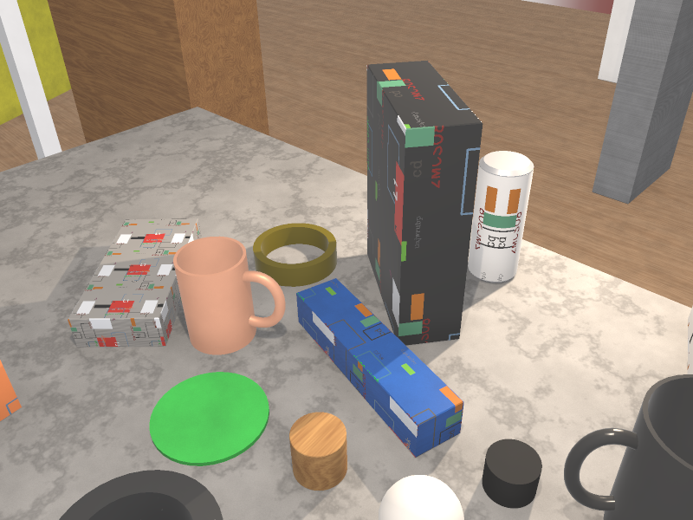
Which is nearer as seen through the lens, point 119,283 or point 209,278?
point 209,278

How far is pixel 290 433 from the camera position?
1.522 ft

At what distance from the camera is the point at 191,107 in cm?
193.5

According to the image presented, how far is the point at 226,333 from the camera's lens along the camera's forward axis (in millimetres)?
580

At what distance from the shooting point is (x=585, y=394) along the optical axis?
542mm

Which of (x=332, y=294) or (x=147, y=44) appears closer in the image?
(x=332, y=294)

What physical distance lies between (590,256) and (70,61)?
202.5 centimetres

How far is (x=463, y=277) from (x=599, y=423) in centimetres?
16.4

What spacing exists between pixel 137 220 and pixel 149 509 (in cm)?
39.1

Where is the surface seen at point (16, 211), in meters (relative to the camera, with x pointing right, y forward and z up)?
(-0.435, 0.829, 0.065)

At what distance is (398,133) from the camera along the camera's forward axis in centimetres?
49.7

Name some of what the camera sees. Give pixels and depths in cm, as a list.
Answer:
- box (381, 367): 52.0 cm
- can (499, 215): 62.6 cm

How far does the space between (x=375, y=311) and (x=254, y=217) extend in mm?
244

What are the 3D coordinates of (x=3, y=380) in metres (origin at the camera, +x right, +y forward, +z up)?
(-0.284, 0.520, -0.099)

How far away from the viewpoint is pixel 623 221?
216.2cm

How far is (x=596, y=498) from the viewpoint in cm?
42.3

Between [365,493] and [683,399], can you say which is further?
[365,493]

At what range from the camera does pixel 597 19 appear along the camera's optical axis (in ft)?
14.430
